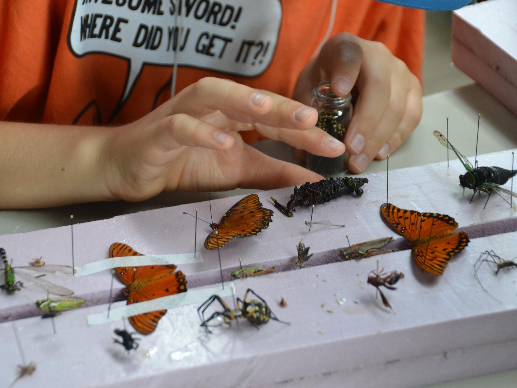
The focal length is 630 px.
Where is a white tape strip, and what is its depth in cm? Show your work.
Position in the image: (161, 303)
Edge pixels: (87, 320), (234, 287)
Apparent size = √((234 − 87)² + (320 − 287)²) = 151 px
Actual size ≈ 8.3 cm
Distance = focal length × actual size / apparent size = 630 × 8.3 / 151 = 34.6 cm
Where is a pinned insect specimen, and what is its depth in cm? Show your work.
Position in the image: (320, 193)
Edge pixels: (275, 206), (367, 179)
Apparent size = √((367 − 275)² + (206 − 179)²) = 96 px
Actual size ≈ 6.0 cm
Distance = focal length × actual size / apparent size = 630 × 6.0 / 96 = 39.4 cm
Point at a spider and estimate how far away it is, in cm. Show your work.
Position in the image: (246, 311)
Edge pixels: (197, 311), (288, 322)
Apparent size = √((288 − 197)² + (322 − 311)²) = 92 px
Actual size ≈ 4.8 cm
Distance = focal length × actual size / apparent size = 630 × 4.8 / 92 = 32.9 cm
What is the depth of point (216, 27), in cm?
58.7
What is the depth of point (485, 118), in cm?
55.1
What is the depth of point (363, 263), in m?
0.365
